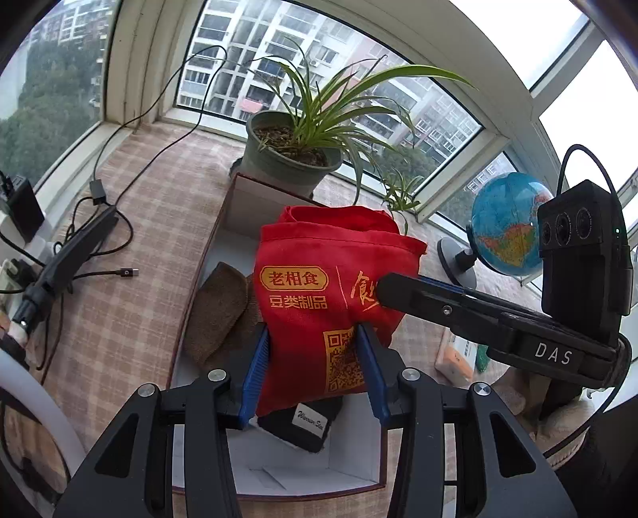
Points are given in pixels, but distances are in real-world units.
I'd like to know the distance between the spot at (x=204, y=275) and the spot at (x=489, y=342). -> 28.5 centimeters.
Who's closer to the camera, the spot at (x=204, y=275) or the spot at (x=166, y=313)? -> The spot at (x=166, y=313).
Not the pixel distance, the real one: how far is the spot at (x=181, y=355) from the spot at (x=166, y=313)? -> 5.1 centimeters.
